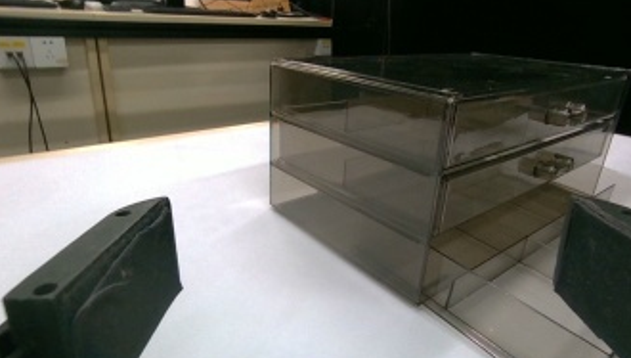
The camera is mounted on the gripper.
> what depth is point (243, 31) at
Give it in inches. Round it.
54 in
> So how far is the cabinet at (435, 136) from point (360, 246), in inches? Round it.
3 in
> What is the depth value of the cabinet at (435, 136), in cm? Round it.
18 cm
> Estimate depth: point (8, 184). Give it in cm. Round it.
30 cm
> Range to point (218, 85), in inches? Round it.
55 in
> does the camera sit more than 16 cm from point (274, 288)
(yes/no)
Yes
